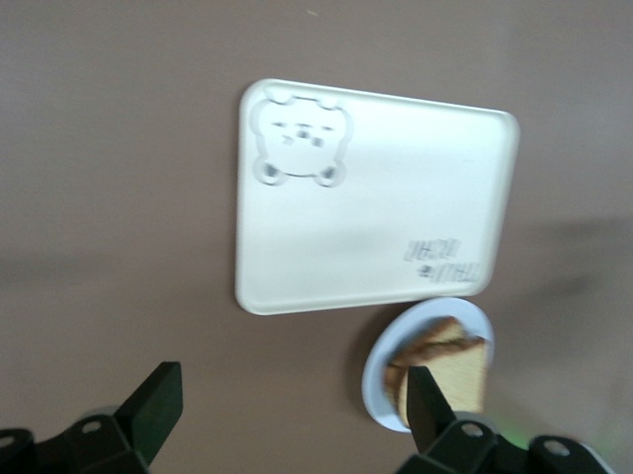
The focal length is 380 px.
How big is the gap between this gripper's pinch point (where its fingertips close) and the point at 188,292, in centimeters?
30.0

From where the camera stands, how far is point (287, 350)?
0.498 m

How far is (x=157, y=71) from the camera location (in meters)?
0.365

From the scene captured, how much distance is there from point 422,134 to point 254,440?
463mm

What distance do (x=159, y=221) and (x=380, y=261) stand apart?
0.278 meters

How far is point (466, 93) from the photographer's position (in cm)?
49.8

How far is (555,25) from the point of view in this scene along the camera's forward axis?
0.522m

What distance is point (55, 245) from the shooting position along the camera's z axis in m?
0.371

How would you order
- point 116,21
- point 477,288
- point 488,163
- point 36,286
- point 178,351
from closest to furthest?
point 116,21
point 36,286
point 178,351
point 488,163
point 477,288

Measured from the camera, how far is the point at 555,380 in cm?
73.9

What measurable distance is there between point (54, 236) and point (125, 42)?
0.195m

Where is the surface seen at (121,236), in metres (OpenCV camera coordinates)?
(-0.203, -0.005, 0.391)

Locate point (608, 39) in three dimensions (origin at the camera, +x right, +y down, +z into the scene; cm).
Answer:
(42.7, -29.8, 56.3)

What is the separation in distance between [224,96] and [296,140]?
0.292 ft

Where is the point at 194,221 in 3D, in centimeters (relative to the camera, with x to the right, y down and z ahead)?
(-13.5, -2.1, 41.4)

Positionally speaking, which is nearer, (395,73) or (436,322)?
(395,73)

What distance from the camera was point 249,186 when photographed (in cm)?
42.4

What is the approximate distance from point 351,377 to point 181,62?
0.450 metres

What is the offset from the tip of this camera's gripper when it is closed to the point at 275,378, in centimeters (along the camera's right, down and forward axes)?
(-4.8, 11.9, 33.9)

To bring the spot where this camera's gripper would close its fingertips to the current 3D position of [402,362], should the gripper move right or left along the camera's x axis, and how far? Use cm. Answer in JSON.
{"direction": "right", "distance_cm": 12.2}

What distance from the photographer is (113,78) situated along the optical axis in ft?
1.159

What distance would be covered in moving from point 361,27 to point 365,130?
0.369ft

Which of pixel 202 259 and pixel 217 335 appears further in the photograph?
pixel 217 335

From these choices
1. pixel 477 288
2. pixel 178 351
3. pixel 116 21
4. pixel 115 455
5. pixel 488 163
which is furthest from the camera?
pixel 477 288

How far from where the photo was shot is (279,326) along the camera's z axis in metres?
0.485

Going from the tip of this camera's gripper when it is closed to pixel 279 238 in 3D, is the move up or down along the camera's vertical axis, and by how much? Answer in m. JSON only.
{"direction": "up", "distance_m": 0.066}
